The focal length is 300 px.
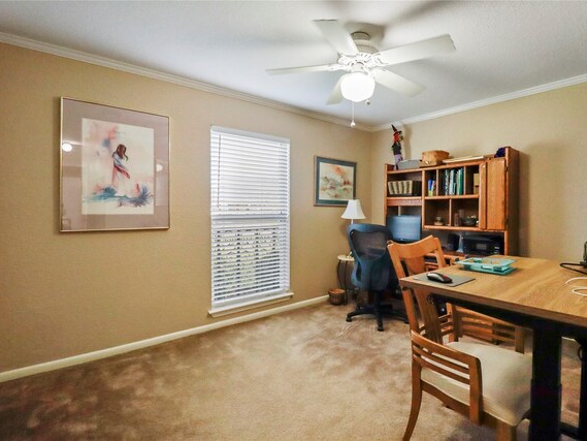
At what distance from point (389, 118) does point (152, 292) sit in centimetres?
334

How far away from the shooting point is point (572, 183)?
261cm

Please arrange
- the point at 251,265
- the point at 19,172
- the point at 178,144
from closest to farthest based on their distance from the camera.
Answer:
the point at 19,172, the point at 178,144, the point at 251,265

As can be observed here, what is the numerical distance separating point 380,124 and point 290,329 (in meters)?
2.94

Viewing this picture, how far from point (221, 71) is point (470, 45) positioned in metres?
1.94

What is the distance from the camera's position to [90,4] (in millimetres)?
1776

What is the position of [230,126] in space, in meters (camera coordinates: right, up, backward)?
(-0.63, 0.95, -3.05)

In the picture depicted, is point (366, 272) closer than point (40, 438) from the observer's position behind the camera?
No

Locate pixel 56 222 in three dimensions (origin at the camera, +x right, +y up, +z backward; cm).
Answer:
(-173, -2, -227)

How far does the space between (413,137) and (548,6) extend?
7.15 ft

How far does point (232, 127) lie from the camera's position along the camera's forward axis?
10.0ft

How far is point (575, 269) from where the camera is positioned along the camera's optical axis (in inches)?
59.9

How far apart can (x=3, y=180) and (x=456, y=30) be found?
3.17 m

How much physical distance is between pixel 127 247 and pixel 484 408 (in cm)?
258

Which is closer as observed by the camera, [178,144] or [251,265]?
[178,144]

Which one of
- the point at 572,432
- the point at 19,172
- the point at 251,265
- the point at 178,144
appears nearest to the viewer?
the point at 572,432

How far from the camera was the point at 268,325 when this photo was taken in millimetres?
3030

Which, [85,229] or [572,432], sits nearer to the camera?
[572,432]

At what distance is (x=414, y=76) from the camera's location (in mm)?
2611

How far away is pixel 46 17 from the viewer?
6.23 feet

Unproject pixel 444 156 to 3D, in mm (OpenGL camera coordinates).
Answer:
(1695, 718, -3285)

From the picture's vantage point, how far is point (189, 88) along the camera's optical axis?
9.18 ft

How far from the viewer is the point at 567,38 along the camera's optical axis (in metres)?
1.95
